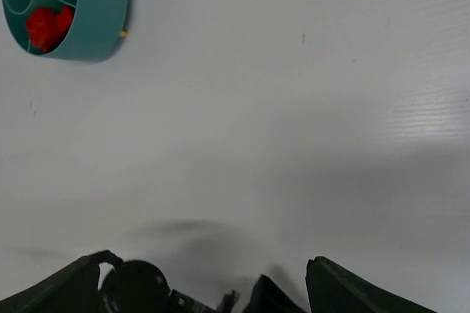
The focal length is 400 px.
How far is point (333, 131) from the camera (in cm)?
39.6
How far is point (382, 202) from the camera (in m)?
0.383
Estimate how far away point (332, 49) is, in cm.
38.3
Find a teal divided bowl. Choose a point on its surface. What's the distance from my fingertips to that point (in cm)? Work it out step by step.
Where the fingertips would meet: pixel (201, 263), depth ≈ 14.9 cm
Teal divided bowl: pixel (100, 0), depth ≈ 45.1 cm
Forward = object depth - fingertip depth = 45.1 - 14.9 = 30.2 cm
Right of the fingertips ≈ -12.3 cm
Down from the fingertips ≈ -25.9 cm
Straight-line distance = √(forward² + right² + down²) = √(30.2² + (-12.3)² + (-25.9)²) = 41.6 cm
